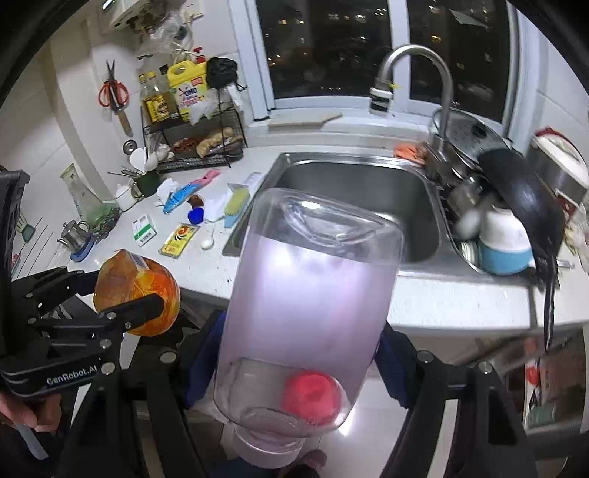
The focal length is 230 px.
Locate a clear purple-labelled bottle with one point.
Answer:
[309,295]

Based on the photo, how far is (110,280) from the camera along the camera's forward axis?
11.9 cm

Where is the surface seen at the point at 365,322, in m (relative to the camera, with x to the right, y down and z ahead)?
(0.029, 0.034, 0.086)

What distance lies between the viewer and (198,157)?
26.66 inches

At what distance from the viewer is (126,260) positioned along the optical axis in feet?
0.428

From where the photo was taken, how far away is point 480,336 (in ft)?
0.858

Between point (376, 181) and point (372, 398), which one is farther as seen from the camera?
point (372, 398)

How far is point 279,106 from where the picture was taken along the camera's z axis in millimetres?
706

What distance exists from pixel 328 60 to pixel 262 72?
220 millimetres

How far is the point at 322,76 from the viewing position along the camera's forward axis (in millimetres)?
599

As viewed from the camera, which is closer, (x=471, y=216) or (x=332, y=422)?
(x=332, y=422)

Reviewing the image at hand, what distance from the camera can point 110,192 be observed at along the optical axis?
23.76 inches

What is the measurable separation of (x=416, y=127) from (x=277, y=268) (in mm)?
729

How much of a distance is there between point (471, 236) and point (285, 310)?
1.561 ft

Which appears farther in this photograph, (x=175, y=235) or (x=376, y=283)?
(x=175, y=235)

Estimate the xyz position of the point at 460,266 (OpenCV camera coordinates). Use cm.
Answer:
(30.1, 4.6, 32.7)

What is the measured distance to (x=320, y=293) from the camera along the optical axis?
0.280ft
